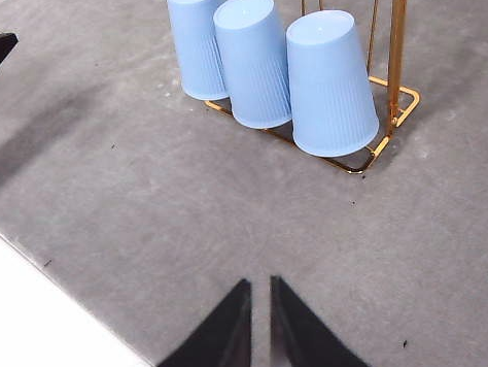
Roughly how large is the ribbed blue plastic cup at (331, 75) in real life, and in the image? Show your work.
True span ≈ 12.4 cm
Endpoints: (326, 10), (338, 155)
Span in the image = √((338 − 326)² + (155 − 10)²) = 145 px
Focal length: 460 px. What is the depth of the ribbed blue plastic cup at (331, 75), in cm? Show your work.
Distance from the camera = focal length × true span ÷ span in the image = 460 × 12.4 ÷ 145 = 39.3 cm
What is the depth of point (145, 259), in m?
0.452
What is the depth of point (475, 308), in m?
0.363
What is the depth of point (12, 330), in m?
0.432
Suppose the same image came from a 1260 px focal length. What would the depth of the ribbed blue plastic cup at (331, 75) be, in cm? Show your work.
Distance from the camera = focal length × true span ÷ span in the image = 1260 × 12.4 ÷ 145 = 107.8 cm
